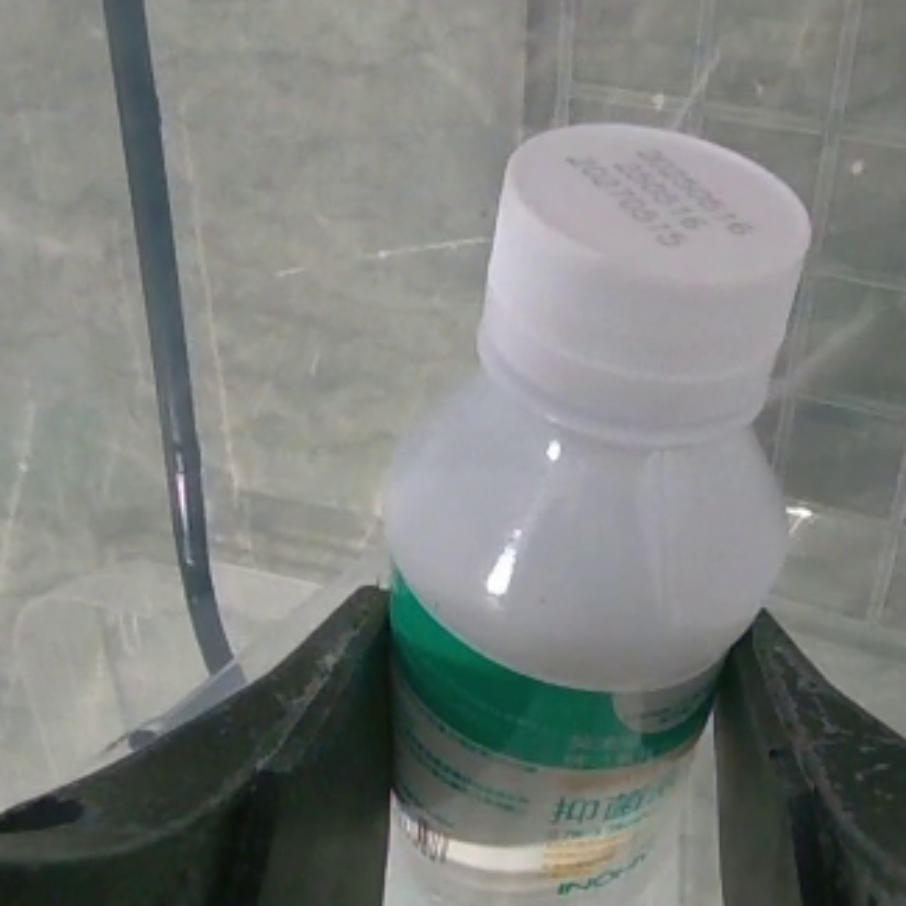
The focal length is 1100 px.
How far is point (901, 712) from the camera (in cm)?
20.9
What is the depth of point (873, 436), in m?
0.187
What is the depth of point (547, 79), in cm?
18.1
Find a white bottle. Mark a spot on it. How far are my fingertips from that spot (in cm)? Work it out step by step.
Where the fingertips would meet: at (625, 619), depth ≈ 14.9 cm
White bottle: at (584, 514), depth ≈ 10.4 cm
Ahead = object depth - fingertip depth = 10.4 - 14.9 = -4.5 cm
Right of the fingertips ≈ -0.4 cm
Down from the fingertips ≈ -1.6 cm
Total distance = √(ahead² + right² + down²) = √((-4.5)² + (-0.4)² + (-1.6)²) = 4.8 cm
